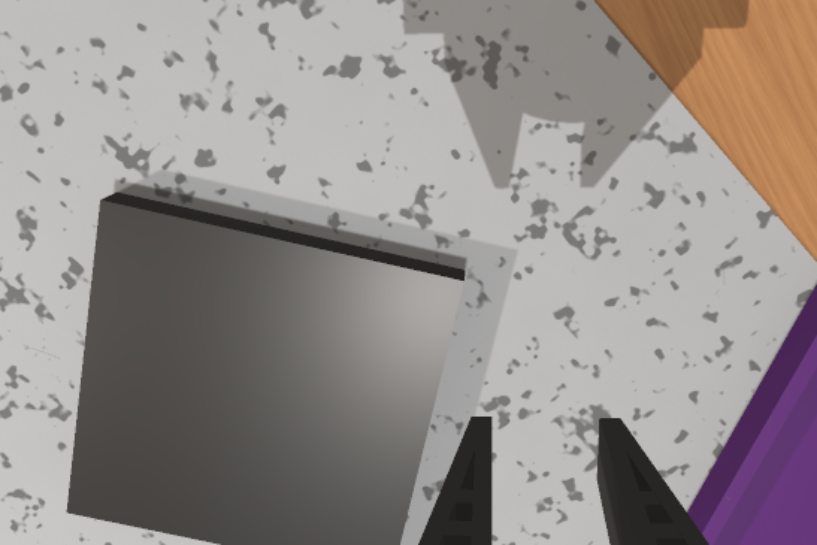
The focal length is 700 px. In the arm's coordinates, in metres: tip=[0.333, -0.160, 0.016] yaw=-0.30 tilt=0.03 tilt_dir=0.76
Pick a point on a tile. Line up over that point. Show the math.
Tile: pixel (254, 380)
Where the gripper would land: (520, 280)
Offset right in the image ≈ -0.082 m
Offset up in the image ≈ -0.030 m
Image right, in the arm's axes = (cos(yaw), sin(yaw)) = (cos(-0.30), sin(-0.30)) = (0.955, -0.296)
Image up, in the arm's axes = (-sin(yaw), cos(yaw)) = (0.296, 0.955)
Move = offset right · image right + offset up · image up = -0.082 · (0.955, -0.296) + (-0.030) · (0.296, 0.955) = (-0.087, -0.004) m
New position = tip + move = (0.333, -0.160) + (-0.087, -0.004) = (0.246, -0.164) m
Length of the move = √((-0.087)² + (-0.004)²) = 0.087 m
Lined up before moving (within 0.02 m)? 0.087 ≥ 0.02, so no
